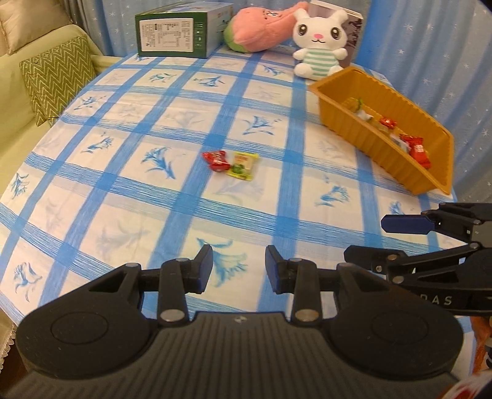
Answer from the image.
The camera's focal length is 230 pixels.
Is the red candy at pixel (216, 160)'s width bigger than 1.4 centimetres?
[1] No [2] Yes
2
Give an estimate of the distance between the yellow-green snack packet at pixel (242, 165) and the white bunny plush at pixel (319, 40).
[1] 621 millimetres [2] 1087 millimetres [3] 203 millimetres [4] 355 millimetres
4
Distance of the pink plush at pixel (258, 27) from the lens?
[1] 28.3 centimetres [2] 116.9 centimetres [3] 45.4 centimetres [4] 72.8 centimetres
3
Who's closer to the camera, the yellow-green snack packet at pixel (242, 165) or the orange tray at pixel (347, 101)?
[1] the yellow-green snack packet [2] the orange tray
1
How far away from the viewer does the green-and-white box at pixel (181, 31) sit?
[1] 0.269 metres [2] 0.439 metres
2
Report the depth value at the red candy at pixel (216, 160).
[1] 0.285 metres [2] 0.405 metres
1
